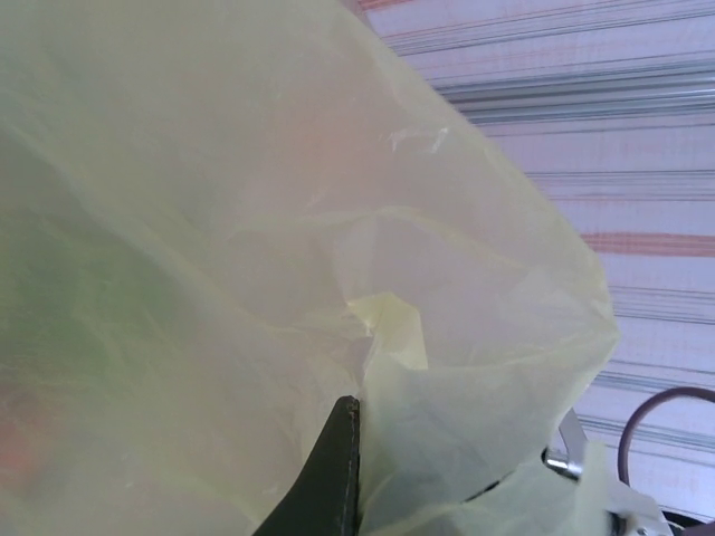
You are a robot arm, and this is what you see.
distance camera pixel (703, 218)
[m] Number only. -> 0.671
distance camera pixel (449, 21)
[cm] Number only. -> 61.4
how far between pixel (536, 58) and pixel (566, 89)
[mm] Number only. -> 97
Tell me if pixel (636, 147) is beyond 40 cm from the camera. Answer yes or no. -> Yes.
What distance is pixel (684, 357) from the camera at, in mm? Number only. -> 670
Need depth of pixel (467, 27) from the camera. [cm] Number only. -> 62.1
